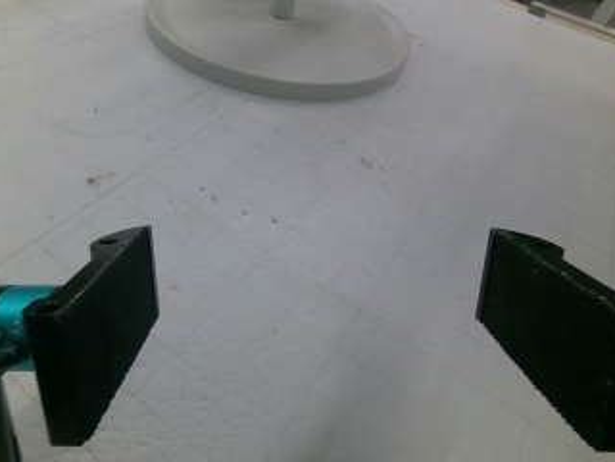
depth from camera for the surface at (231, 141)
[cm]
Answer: 23.2 cm
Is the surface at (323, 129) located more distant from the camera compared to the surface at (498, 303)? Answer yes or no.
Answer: Yes
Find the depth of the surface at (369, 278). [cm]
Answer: 18.9 cm
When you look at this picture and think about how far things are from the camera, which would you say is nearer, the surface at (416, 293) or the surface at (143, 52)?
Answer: The surface at (416, 293)
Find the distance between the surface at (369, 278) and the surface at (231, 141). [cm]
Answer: 10.9 cm
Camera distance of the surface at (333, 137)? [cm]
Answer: 25.4 cm
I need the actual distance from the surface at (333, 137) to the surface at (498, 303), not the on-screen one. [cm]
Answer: 17.2 cm
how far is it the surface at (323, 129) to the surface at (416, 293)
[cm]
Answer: 11.9 cm
